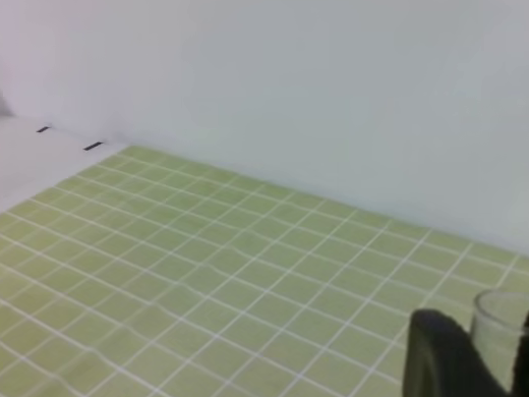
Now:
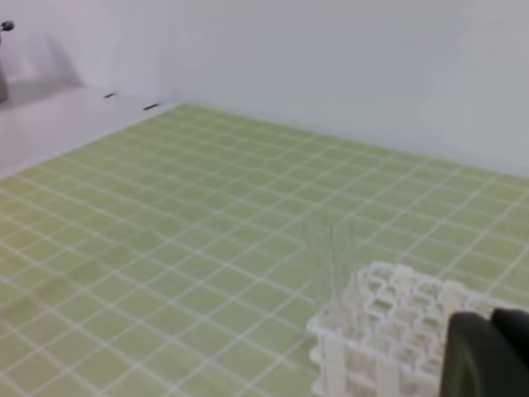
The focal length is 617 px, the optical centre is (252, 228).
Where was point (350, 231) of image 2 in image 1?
[352, 353]
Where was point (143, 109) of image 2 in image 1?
[84, 149]
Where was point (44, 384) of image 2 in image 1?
out of view
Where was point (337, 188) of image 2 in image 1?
[327, 279]
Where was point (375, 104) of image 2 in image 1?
[365, 163]
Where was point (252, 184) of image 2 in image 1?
[222, 272]
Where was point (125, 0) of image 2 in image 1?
[56, 23]
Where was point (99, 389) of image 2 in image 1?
out of view
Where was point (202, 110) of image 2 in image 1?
[155, 154]
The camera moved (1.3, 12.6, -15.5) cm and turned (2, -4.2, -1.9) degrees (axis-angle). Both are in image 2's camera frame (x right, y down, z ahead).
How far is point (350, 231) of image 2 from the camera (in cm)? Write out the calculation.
In image 1: (352, 353)
Lens distortion: small
With the camera's turn undone = (352, 353) rotated by (-2, 4.2, 1.9) degrees = (395, 382)
Disparity in y = 382 - 231 = 151 px
Pixels from centre = 382 - 228 = 154 px
Depth = (focal length × move down - pixels from centre × move ahead) / disparity = (617 × 12.6 - 154 × (-15.5)) / 151 = (7774.2 - (-2387)) / 151 = 10161.2 / 151 = 67.3 cm
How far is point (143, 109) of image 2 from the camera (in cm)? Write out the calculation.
In image 1: (84, 149)
Lens distortion: small
With the camera's turn undone = (84, 149) rotated by (-2, 4.2, 1.9) degrees = (135, 167)
Disparity in y = 167 - 109 = 58 px
Pixels from centre = 167 - 228 = -61 px
Depth = (focal length × move down - pixels from centre × move ahead) / disparity = (617 × 12.6 - (-61) × (-15.5)) / 58 = (7774.2 - 945.5) / 58 = 6828.7 / 58 = 117.7 cm
